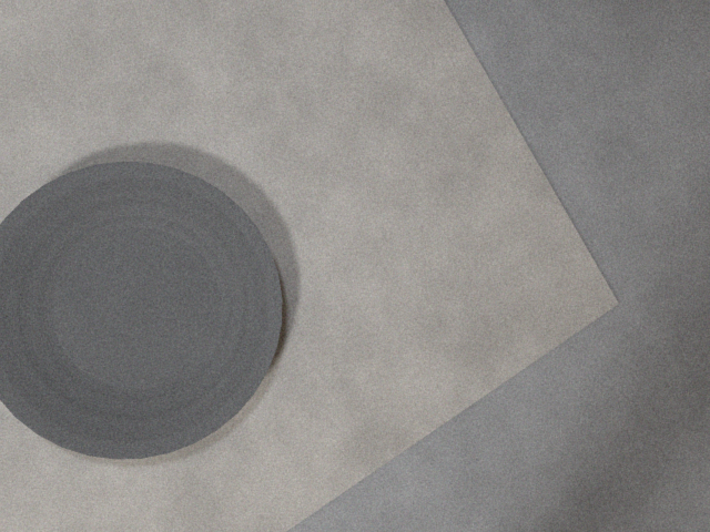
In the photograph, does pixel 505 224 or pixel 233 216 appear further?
pixel 505 224

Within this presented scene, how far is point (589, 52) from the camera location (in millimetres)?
499

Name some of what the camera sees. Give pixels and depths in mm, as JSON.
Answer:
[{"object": "plate", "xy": [133, 310], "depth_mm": 430}]

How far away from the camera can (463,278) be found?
475 millimetres

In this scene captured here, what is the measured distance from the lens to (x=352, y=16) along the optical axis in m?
0.46

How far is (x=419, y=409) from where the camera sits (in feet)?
1.53

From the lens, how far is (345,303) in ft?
1.51

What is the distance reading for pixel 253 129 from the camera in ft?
1.48

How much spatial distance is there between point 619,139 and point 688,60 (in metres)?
0.10

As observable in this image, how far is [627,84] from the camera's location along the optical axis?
504 millimetres

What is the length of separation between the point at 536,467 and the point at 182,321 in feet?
1.01

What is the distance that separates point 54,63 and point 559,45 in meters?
0.40

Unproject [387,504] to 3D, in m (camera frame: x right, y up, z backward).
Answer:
(0.026, -0.190, -0.464)

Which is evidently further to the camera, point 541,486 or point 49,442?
point 541,486

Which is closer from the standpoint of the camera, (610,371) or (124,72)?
(124,72)

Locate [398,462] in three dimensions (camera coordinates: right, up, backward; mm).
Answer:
(35, -157, -466)

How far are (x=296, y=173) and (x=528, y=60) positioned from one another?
218 mm

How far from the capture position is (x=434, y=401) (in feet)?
1.54
